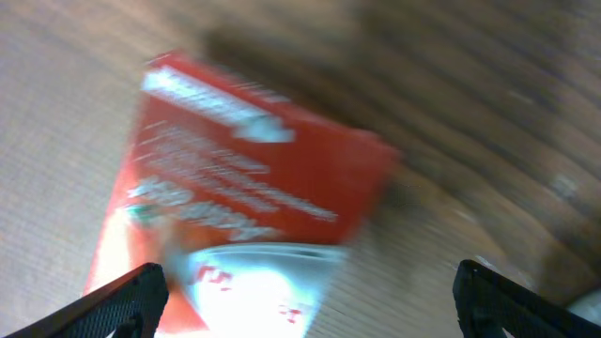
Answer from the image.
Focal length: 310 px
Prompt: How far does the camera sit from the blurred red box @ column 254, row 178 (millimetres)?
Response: 87 millimetres

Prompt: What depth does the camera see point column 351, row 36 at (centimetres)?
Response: 10.6 centimetres

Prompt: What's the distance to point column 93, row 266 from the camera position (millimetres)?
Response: 128 millimetres

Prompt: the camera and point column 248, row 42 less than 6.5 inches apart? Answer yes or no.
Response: yes

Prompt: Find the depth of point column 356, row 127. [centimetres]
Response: 11.2 centimetres

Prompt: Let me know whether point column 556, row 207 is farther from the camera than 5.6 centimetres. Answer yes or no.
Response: yes

